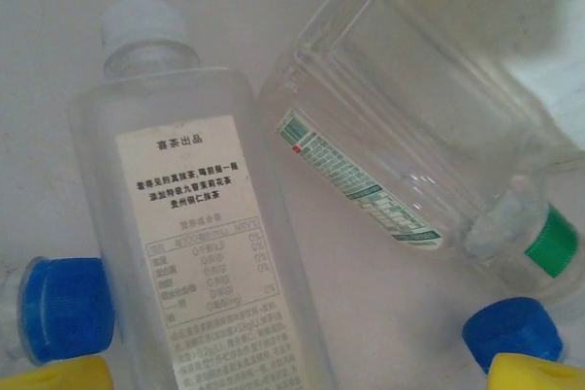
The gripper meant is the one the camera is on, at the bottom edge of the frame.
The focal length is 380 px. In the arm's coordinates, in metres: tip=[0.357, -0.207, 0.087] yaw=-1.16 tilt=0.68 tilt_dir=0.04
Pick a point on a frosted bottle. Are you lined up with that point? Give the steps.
Frosted bottle: at (218, 324)
Spot straight below the gripper: (288, 368)
Error right in the picture ≈ -0.019 m
Error up in the picture ≈ 0.012 m
Picture right, in the arm's axes = (cos(yaw), sin(yaw)) = (cos(-1.16), sin(-1.16)) = (0.399, -0.917)
Picture up, in the arm's axes = (-sin(yaw), cos(yaw)) = (0.917, 0.399)
Move = error right × picture right + error up × picture up = -0.019 × (0.399, -0.917) + 0.012 × (0.917, 0.399) = (0.003, 0.022) m
Goal = tip + move = (0.357, -0.207) + (0.003, 0.022) = (0.360, -0.185) m
Length of the move = √(0.003² + 0.022²) = 0.022 m
Lined up (within 0.02 m)? 0.022 ≥ 0.02, so no
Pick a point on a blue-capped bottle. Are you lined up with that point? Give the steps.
Blue-capped bottle: at (46, 312)
Spot straight below the gripper: (288, 368)
Error right in the picture ≈ -0.064 m
Error up in the picture ≈ 0.015 m
Picture right, in the arm's axes = (cos(yaw), sin(yaw)) = (cos(-1.16), sin(-1.16)) = (0.399, -0.917)
Picture up, in the arm's axes = (-sin(yaw), cos(yaw)) = (0.917, 0.399)
Move = error right × picture right + error up × picture up = -0.064 × (0.399, -0.917) + 0.015 × (0.917, 0.399) = (-0.012, 0.065) m
Goal = tip + move = (0.357, -0.207) + (-0.012, 0.065) = (0.345, -0.142) m
Length of the move = √((-0.012)² + 0.065²) = 0.066 m
Lined up (within 0.02 m)? 0.066 ≥ 0.02, so no
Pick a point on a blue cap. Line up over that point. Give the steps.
Blue cap: at (516, 325)
Spot straight below the gripper: (288, 368)
Error right in the picture ≈ 0.094 m
Error up in the picture ≈ 0.007 m
Picture right, in the arm's axes = (cos(yaw), sin(yaw)) = (cos(-1.16), sin(-1.16)) = (0.399, -0.917)
Picture up, in the arm's axes = (-sin(yaw), cos(yaw)) = (0.917, 0.399)
Move = error right × picture right + error up × picture up = 0.094 × (0.399, -0.917) + 0.007 × (0.917, 0.399) = (0.044, -0.083) m
Goal = tip + move = (0.357, -0.207) + (0.044, -0.083) = (0.401, -0.290) m
Length of the move = √(0.044² + (-0.083)²) = 0.094 m
Already lined up (within 0.02 m)? 0.094 ≥ 0.02, so no
